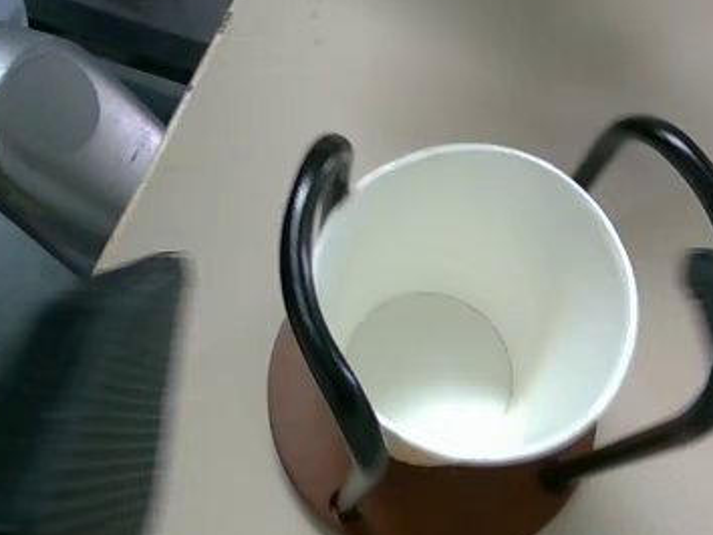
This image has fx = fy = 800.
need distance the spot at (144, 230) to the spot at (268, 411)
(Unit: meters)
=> ~0.077 m
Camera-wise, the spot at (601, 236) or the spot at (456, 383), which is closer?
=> the spot at (601, 236)
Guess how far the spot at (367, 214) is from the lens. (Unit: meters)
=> ~0.195 m
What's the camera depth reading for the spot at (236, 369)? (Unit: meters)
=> ~0.259 m
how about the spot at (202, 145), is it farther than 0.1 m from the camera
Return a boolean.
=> true
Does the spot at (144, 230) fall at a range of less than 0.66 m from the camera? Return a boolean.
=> true
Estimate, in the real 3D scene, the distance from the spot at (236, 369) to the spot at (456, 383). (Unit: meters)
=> ~0.071 m
